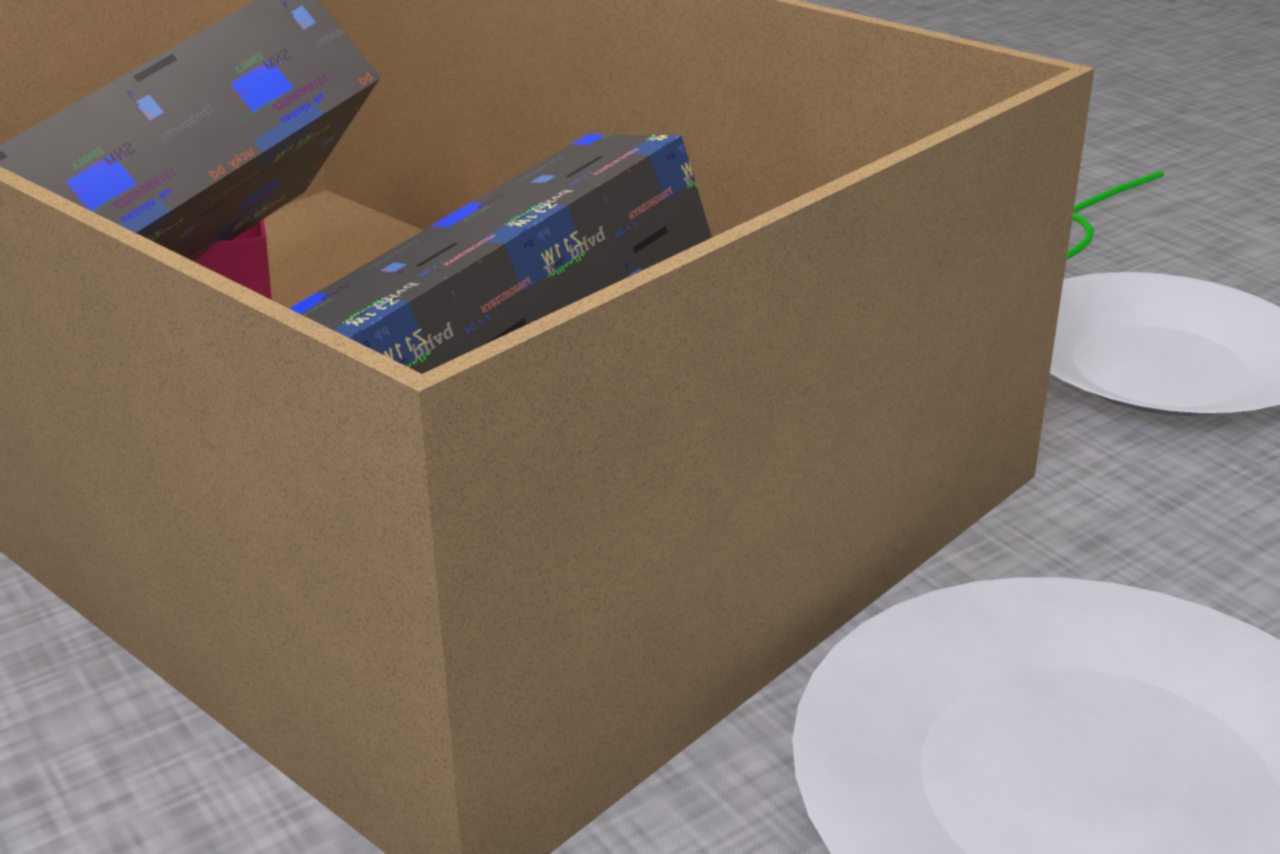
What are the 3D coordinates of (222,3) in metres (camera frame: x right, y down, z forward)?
(-0.279, -0.283, 1.036)

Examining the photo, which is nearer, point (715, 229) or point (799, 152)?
point (799, 152)

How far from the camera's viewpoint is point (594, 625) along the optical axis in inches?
22.03

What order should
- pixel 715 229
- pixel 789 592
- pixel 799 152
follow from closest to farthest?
pixel 789 592
pixel 799 152
pixel 715 229

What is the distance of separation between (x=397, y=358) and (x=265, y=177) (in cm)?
20.1

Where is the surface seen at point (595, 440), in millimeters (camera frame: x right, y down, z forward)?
(-15, 5, 522)

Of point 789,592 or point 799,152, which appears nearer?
point 789,592

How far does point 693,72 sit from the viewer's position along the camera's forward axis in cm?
86.0

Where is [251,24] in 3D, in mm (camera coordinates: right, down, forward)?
(-189, -196, 756)

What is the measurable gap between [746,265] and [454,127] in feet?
1.695

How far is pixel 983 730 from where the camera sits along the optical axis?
0.642m

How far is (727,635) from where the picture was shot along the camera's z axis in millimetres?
633

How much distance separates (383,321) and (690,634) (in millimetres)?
179

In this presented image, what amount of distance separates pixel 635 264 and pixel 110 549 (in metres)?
0.266

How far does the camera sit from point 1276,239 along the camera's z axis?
1.075 m

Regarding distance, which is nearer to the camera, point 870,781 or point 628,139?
point 870,781

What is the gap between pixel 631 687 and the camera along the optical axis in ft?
1.944

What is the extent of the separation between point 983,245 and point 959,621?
0.167 meters

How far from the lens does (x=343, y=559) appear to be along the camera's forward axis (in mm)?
523

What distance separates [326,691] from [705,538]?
0.153 m

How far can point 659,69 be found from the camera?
2.878 ft

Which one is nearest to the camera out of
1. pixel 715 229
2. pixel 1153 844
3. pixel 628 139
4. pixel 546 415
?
pixel 546 415

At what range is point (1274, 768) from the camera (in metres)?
0.621
